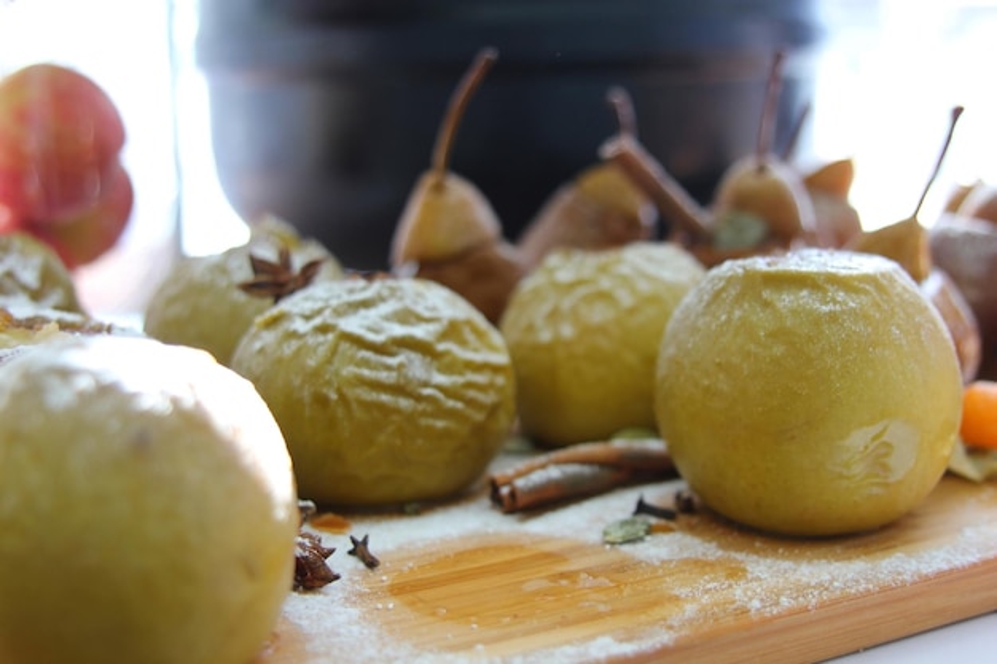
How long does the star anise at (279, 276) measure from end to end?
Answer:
Roughly 25 mm.
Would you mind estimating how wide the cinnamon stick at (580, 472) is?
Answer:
Roughly 14 mm.
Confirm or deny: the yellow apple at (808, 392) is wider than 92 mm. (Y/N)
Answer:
N.
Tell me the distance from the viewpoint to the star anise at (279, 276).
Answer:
Roughly 488 mm.
